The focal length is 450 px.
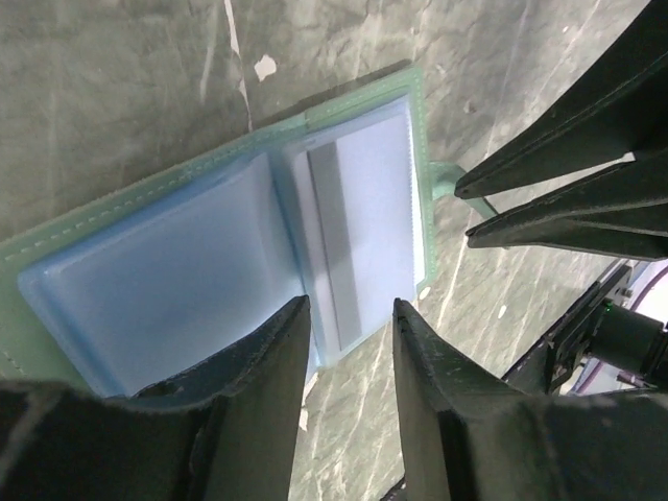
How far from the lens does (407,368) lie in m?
0.10

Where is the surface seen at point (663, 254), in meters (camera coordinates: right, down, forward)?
(0.129, 0.001, 0.166)

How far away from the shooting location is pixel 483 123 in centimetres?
22.2

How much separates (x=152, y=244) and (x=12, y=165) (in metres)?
0.03

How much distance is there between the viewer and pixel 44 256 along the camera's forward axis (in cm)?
11.4

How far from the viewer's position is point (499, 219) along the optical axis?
0.17 m

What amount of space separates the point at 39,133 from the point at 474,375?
0.11 meters

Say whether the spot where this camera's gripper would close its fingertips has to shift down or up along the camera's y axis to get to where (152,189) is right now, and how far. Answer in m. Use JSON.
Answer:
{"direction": "up", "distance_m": 0.035}

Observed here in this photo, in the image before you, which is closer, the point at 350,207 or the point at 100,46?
the point at 100,46

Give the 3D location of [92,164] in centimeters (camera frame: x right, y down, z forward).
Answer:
(-5.9, -2.1, 11.5)

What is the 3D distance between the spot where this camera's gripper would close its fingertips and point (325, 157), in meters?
0.05

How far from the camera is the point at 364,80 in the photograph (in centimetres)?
16.3

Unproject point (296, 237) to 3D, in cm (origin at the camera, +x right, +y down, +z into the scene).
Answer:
(-1.2, -0.4, 15.5)

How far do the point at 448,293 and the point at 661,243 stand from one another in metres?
0.11

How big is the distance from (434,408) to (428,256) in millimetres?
163

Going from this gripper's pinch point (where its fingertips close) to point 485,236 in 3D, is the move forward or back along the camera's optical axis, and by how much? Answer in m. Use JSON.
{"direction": "forward", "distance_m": 0.022}

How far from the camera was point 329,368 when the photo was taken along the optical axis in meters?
0.20

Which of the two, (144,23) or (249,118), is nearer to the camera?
(144,23)

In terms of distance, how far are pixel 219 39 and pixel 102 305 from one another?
76 mm

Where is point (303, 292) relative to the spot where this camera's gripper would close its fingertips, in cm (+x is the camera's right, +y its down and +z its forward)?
(-1.7, -0.3, 1.6)

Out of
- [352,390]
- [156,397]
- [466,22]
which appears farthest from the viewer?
[352,390]

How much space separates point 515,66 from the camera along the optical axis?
0.738ft

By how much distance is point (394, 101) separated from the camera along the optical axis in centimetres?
17.2

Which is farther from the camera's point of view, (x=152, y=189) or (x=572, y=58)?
(x=572, y=58)

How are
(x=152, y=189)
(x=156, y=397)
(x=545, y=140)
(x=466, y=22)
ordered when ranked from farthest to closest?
(x=466, y=22) → (x=545, y=140) → (x=152, y=189) → (x=156, y=397)

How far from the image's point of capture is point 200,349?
0.14 metres

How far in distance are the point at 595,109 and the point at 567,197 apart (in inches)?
1.17
